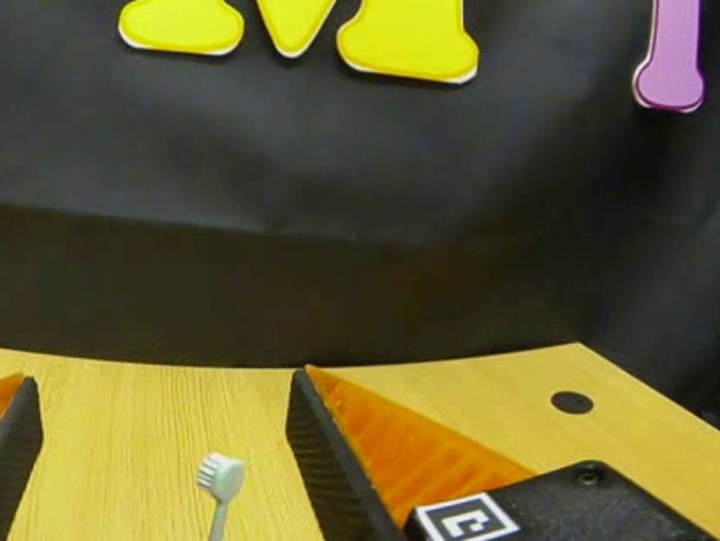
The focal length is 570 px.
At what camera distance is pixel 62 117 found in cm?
44.4

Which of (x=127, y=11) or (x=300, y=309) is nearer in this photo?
(x=127, y=11)

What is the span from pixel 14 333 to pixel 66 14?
389mm

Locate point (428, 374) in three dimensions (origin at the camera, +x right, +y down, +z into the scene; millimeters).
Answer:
(94, 153, 721)

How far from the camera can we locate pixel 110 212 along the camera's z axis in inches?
19.51

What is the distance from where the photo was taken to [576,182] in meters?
0.699

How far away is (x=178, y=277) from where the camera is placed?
0.556m

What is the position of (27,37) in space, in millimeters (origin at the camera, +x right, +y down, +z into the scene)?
(-296, -236, 402)

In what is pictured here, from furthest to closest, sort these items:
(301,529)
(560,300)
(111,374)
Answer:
(560,300), (111,374), (301,529)

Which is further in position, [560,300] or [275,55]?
[560,300]

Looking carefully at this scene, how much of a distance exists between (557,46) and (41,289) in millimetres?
660

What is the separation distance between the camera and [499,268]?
71.3cm

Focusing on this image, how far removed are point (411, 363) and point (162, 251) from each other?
0.372m

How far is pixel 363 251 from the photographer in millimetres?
615

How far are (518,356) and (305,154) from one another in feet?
1.612

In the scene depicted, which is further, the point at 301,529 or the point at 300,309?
the point at 300,309

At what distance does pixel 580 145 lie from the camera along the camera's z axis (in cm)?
67.4

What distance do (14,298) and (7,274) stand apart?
3.4cm

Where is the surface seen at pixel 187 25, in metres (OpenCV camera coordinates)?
(-0.151, -0.254, 0.451)

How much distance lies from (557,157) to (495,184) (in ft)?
0.331

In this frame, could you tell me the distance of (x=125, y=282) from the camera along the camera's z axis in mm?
539

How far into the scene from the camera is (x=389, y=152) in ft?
1.888

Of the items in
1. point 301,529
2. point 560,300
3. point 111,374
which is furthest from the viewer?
point 560,300
